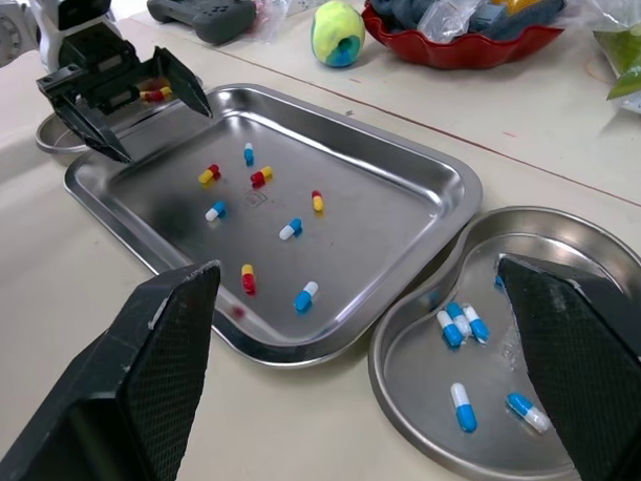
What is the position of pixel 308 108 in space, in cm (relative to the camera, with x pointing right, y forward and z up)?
(-1.1, 38.7, 12.4)

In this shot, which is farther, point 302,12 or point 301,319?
point 302,12

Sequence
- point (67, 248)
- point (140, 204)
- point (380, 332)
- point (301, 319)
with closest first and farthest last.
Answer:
point (380, 332)
point (301, 319)
point (67, 248)
point (140, 204)

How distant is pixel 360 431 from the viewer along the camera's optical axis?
196 millimetres

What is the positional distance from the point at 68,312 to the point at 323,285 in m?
0.167

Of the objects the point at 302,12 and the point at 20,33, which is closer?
the point at 20,33

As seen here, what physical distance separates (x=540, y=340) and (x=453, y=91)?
0.393 meters

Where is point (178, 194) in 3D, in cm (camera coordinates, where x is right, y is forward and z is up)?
(-12.0, 34.8, 3.9)

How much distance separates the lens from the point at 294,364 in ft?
0.664

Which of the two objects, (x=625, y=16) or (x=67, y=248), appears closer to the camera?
(x=67, y=248)

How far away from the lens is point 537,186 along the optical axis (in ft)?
1.011

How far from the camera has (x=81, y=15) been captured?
0.309 meters

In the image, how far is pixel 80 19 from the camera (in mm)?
313

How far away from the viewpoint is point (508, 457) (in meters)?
0.178

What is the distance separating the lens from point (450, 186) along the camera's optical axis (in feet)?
0.976

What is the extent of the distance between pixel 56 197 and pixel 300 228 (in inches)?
8.77

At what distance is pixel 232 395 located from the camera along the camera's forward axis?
0.702 ft

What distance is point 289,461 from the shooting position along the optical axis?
18.9 cm

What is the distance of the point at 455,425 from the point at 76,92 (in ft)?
1.177

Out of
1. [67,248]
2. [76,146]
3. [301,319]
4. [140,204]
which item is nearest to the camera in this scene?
[301,319]

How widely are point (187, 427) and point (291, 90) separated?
1.423 feet

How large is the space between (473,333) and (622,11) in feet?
1.077

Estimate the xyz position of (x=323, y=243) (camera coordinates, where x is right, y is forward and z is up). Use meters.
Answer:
(0.002, 0.293, -0.002)
